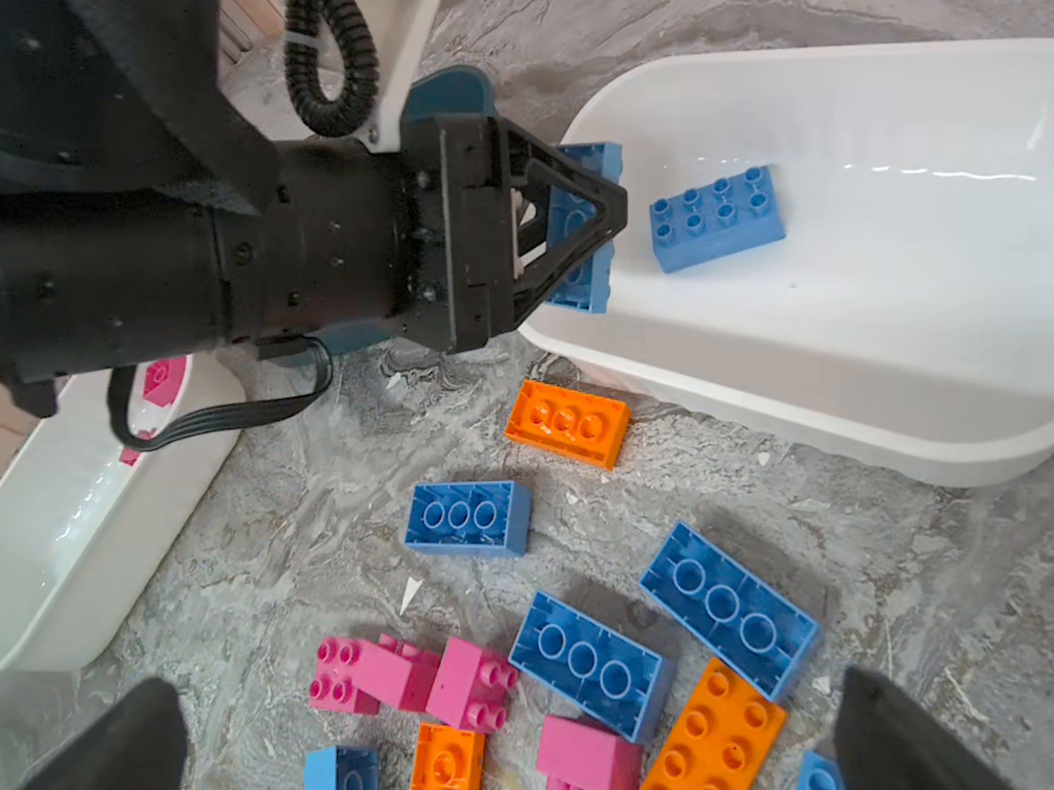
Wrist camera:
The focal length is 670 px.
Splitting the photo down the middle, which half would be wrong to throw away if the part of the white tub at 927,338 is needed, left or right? right
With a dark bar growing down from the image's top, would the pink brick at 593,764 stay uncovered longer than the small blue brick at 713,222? yes
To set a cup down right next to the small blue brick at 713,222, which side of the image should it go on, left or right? right
